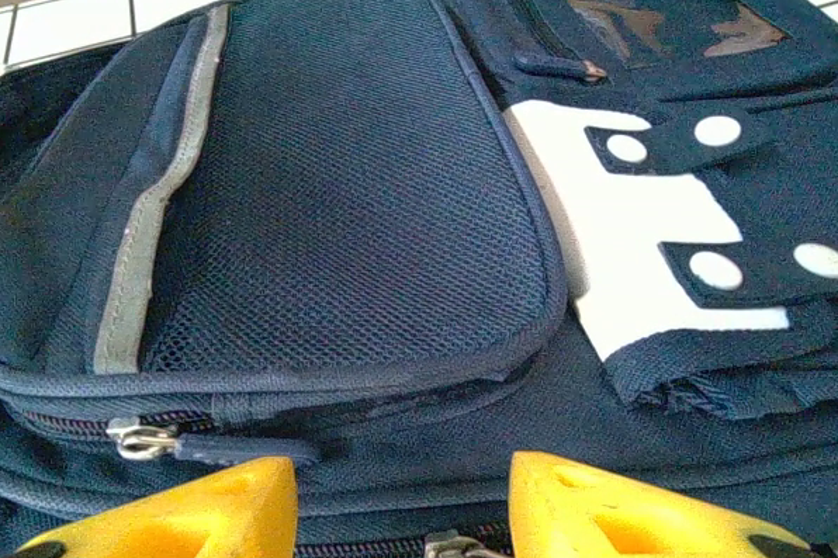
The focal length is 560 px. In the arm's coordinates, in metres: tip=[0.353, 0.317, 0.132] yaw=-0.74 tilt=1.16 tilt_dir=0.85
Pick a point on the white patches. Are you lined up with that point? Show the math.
White patches: at (627, 274)
Spot straight below the gripper: (405, 538)
Offset right in the image ≈ 0.065 m
Offset up in the image ≈ 0.069 m
Image right, in the arm's axes = (cos(yaw), sin(yaw)) = (cos(-0.74), sin(-0.74)) = (0.738, -0.674)
Image up, in the arm's axes = (-sin(yaw), cos(yaw)) = (0.674, 0.738)
Move = offset right × image right + offset up × image up = 0.065 × (0.738, -0.674) + 0.069 × (0.674, 0.738) = (0.094, 0.007) m
Target = tip + move = (0.353, 0.317) + (0.094, 0.007) = (0.447, 0.324) m
Length of the move = √(0.094² + 0.007²) = 0.094 m
Lined up (within 0.02 m)? 0.094 ≥ 0.02, so no
